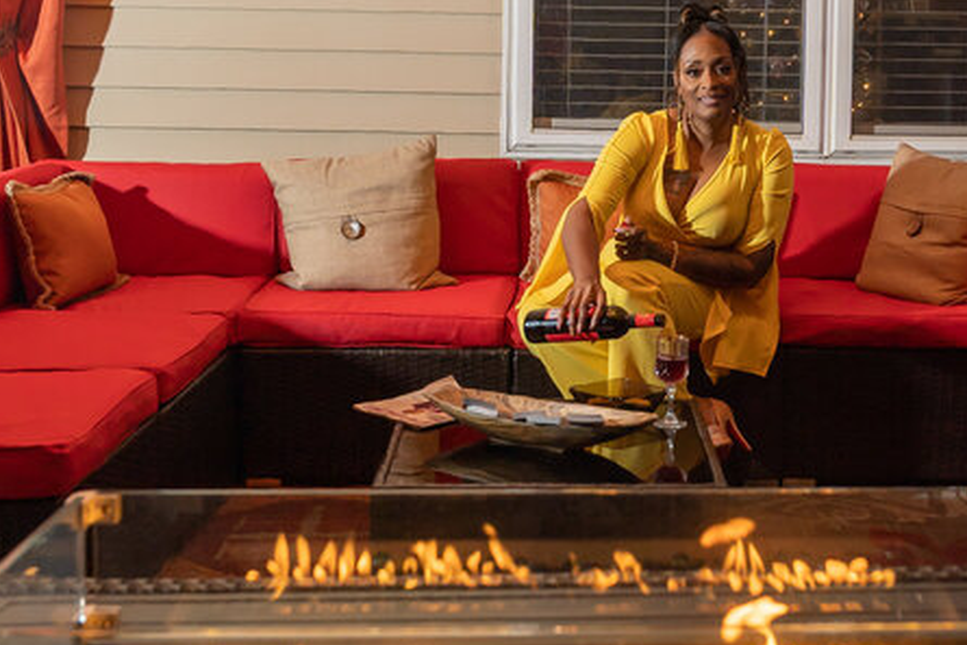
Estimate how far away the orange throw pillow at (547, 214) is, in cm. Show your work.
Opposite edges: (579, 174), (521, 279)
Physical size ≈ 35.0 cm
Size in pixels = sqrt((579 - 521)^2 + (279 - 174)^2) = 120 px
Focal length ≈ 1870 px
Depth = focal length * physical size / size in pixels = 1870 * 35.0 / 120 = 545.4 cm
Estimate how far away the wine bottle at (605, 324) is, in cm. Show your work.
Opposite edges: (520, 327), (666, 320)
Physical size ≈ 31.8 cm
Size in pixels = sqrt((666 - 520)^2 + (327 - 320)^2) = 146 px
Depth = focal length * physical size / size in pixels = 1870 * 31.8 / 146 = 407.3 cm
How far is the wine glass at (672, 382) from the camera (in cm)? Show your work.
Opposite edges: (671, 330), (671, 438)
Physical size ≈ 20.1 cm
Size in pixels = 438 - 330 = 108 px
Depth = focal length * physical size / size in pixels = 1870 * 20.1 / 108 = 348.0 cm
